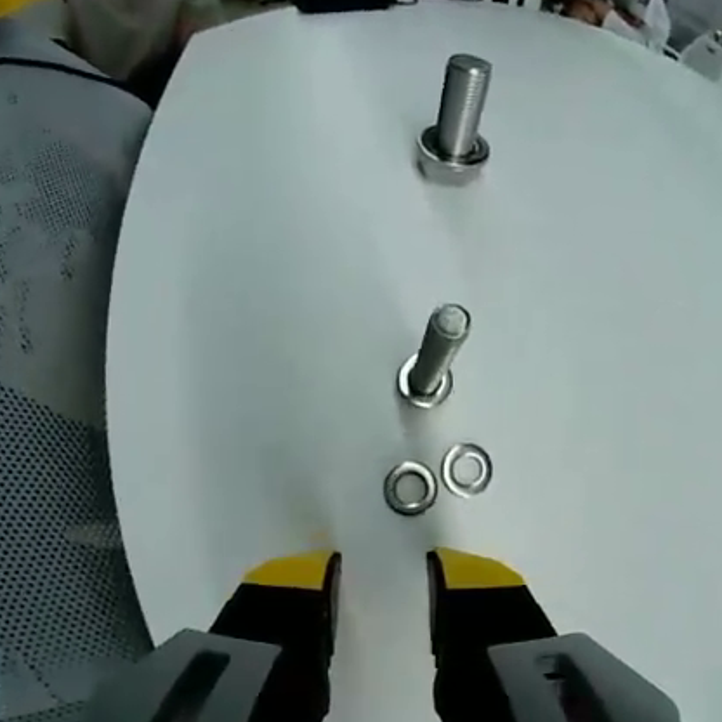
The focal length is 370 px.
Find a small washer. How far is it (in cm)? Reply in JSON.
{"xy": [408, 469], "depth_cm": 13.0}
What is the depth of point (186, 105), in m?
0.202
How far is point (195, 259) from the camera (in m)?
0.158
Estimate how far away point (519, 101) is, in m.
0.184
